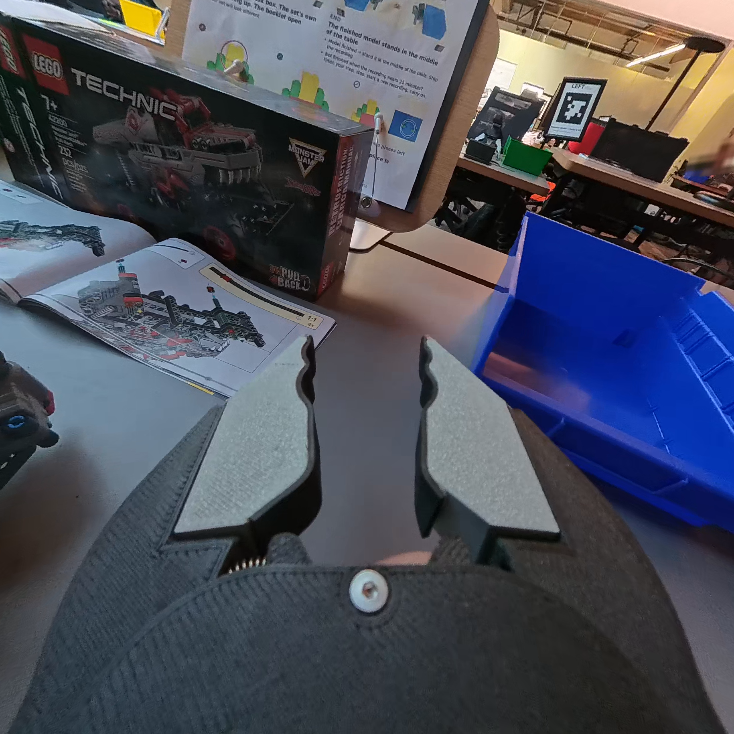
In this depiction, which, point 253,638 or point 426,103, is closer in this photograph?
point 253,638

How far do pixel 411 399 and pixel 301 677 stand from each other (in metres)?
0.22

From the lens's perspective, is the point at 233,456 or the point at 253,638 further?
the point at 233,456

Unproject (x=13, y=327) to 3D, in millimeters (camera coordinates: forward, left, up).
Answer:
(213, 232, 25)

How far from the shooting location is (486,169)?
138.2 centimetres

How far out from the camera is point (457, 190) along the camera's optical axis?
1.56 metres

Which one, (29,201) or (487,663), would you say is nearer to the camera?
(487,663)

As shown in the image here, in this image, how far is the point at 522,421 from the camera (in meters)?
0.09

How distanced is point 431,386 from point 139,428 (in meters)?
0.17

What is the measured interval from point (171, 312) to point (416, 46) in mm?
361

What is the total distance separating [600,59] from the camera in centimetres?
483.0

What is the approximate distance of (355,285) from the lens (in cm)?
37.0

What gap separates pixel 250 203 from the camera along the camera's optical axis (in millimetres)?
275

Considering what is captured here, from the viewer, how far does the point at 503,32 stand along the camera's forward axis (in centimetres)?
465.8

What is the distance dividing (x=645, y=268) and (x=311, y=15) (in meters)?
0.46

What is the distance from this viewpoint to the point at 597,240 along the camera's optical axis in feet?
1.25

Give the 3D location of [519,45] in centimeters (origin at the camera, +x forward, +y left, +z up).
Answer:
(452.1, -211.2, 446.6)

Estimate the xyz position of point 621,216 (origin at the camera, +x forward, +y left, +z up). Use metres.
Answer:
(1.497, -1.178, 0.695)

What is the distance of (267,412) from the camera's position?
90 mm

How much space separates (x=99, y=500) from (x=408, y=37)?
1.548 feet

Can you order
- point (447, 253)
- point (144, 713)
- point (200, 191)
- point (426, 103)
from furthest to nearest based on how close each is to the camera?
point (447, 253)
point (426, 103)
point (200, 191)
point (144, 713)

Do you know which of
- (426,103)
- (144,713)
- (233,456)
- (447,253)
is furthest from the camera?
(447,253)

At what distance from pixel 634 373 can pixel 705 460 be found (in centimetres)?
15.0
